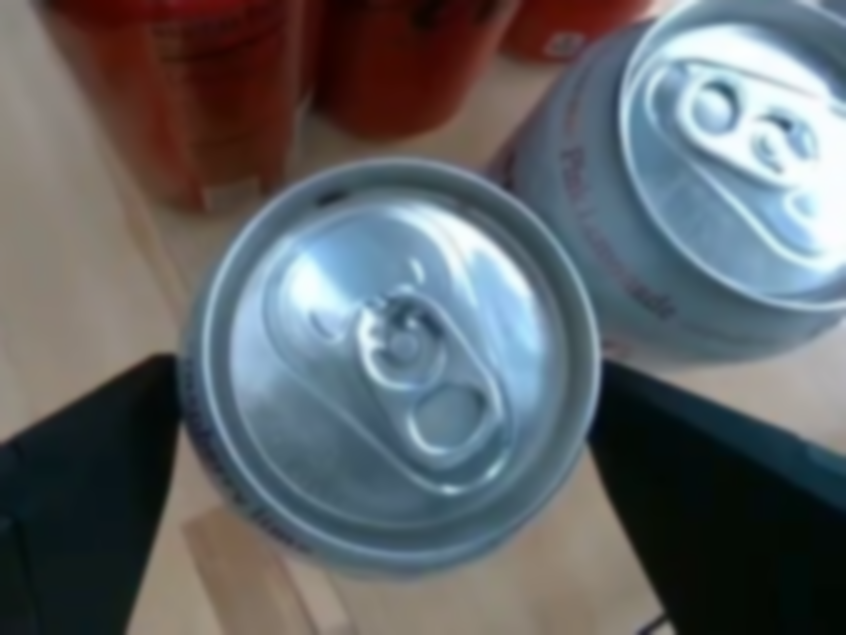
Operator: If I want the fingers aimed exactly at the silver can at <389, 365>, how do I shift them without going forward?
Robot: left 0.1 in, up 0.5 in
